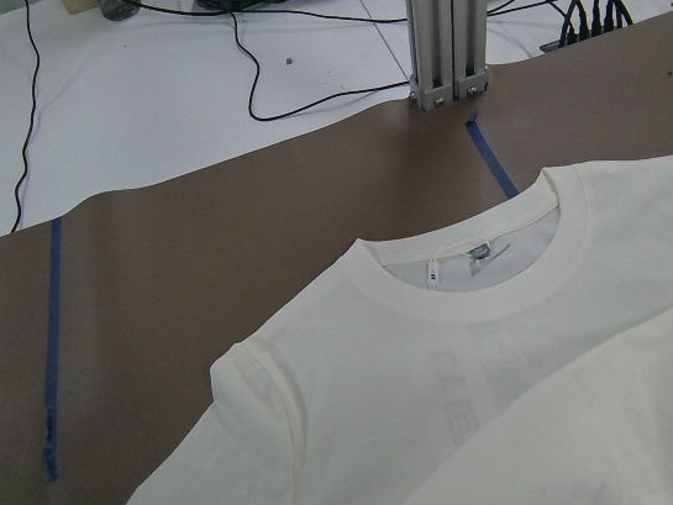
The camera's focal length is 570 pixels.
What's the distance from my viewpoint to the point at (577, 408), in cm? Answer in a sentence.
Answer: Along the camera's viewing axis, the point at (577, 408) is 36.2 centimeters out.
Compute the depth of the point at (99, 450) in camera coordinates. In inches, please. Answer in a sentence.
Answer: Measured from the camera, the point at (99, 450) is 16.1 inches away.
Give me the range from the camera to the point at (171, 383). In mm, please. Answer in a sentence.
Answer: Along the camera's viewing axis, the point at (171, 383) is 429 millimeters out.
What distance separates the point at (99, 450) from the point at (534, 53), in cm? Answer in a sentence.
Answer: A string stretched from the point at (99, 450) to the point at (534, 53) would measure 65.4 centimeters.
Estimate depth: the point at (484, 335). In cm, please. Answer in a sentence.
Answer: The point at (484, 335) has a depth from the camera of 40.3 centimeters.
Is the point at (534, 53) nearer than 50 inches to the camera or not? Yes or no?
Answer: Yes.
